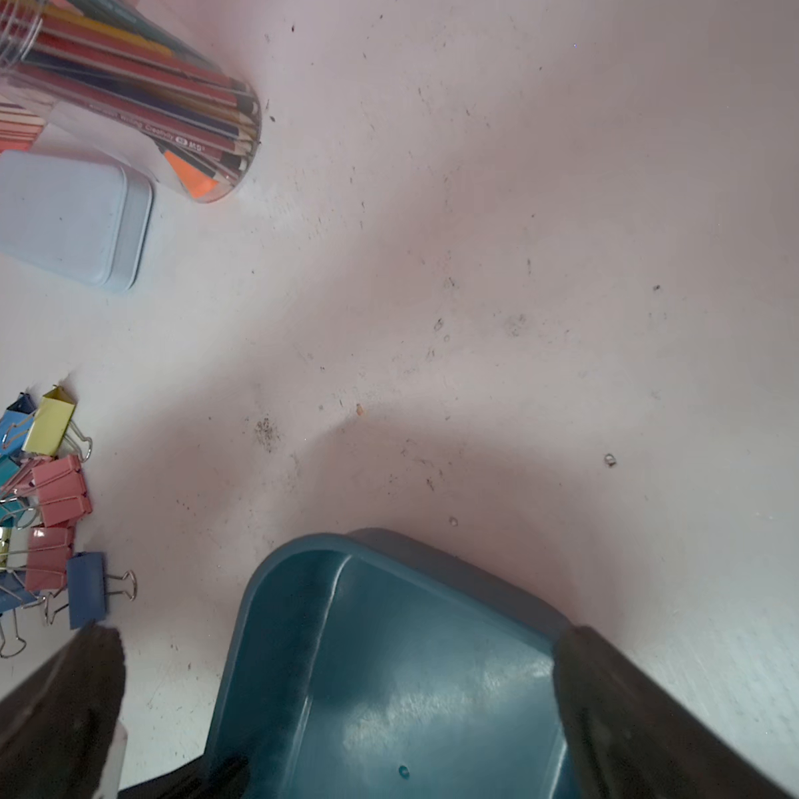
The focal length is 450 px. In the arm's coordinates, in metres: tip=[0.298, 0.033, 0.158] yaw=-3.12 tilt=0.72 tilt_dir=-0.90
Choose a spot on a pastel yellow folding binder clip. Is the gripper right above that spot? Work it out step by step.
Pastel yellow folding binder clip: pixel (45, 437)
Going straight down, the gripper lands at: (490, 530)
Offset right in the picture ≈ -0.381 m
Offset up in the picture ≈ 0.044 m
Picture right, in the arm's axes = (cos(yaw), sin(yaw)) = (cos(-3.12), sin(-3.12)) = (-1.000, -0.022)
Picture up, in the arm's axes = (-sin(yaw), cos(yaw)) = (0.022, -1.000)
Move = offset right × picture right + offset up × picture up = -0.381 × (-1.000, -0.022) + 0.044 × (0.022, -1.000) = (0.382, -0.036) m
Goal = tip + move = (0.298, 0.033) + (0.382, -0.036) = (0.680, -0.003) m
Distance to move = √(0.382² + (-0.036)²) = 0.384 m
Lined up (within 0.02 m)? 0.384 ≥ 0.02, so no
